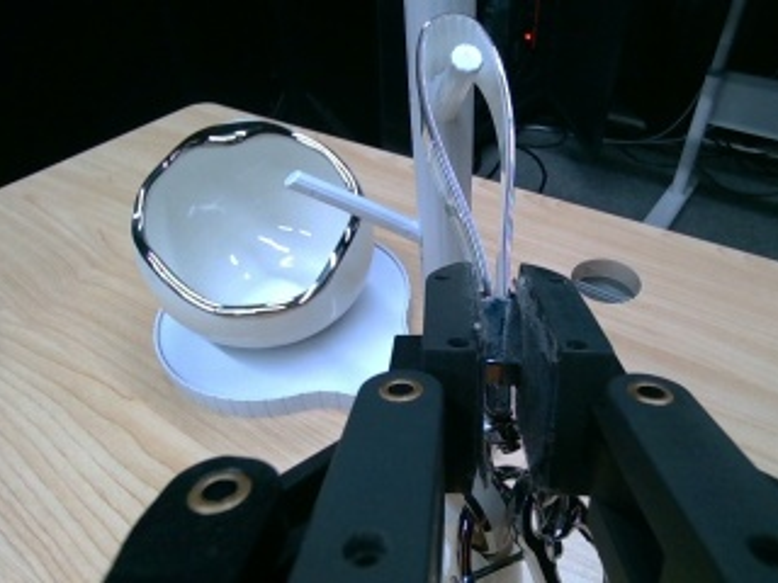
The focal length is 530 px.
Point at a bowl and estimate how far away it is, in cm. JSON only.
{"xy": [254, 256], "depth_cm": 35.2}
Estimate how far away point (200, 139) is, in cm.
29.5
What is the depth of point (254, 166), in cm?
31.7
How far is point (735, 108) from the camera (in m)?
1.413
